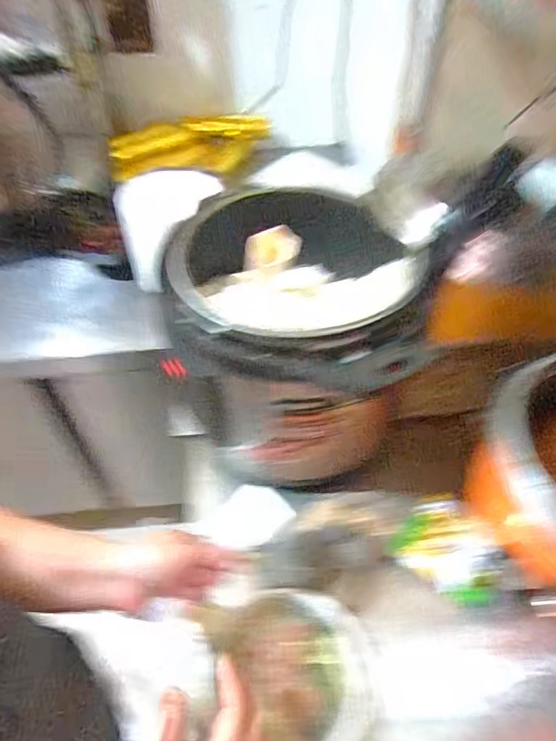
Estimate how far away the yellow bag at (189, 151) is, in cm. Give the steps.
Opposite edges: (108, 145), (268, 138)
Actual size ≈ 38.7 cm
Size in the image = √((268 − 108)² + (145 − 138)²) = 160 px
Focal length ≈ 480 px
Depth = focal length × actual size ÷ size in the image = 480 × 38.7 ÷ 160 = 116.1 cm
